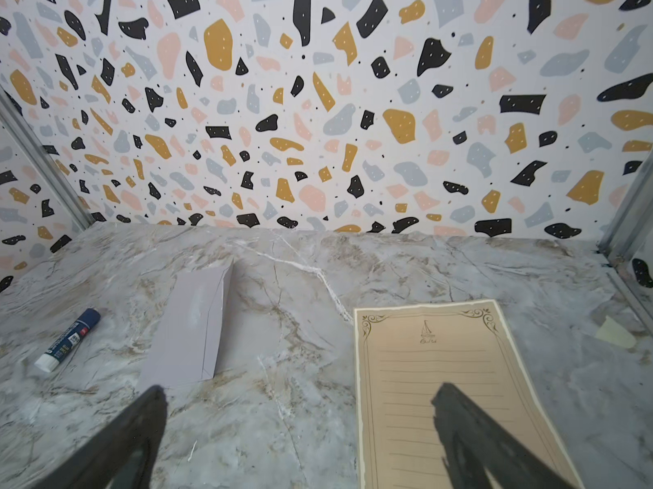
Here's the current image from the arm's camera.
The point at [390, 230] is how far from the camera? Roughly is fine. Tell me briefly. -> I'd say 57 centimetres.
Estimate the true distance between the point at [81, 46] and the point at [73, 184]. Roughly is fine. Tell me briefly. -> That's roughly 37 centimetres.
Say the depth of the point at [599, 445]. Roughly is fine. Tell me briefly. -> Somewhere near 28 centimetres.
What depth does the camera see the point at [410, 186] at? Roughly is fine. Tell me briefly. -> Roughly 51 centimetres from the viewpoint.
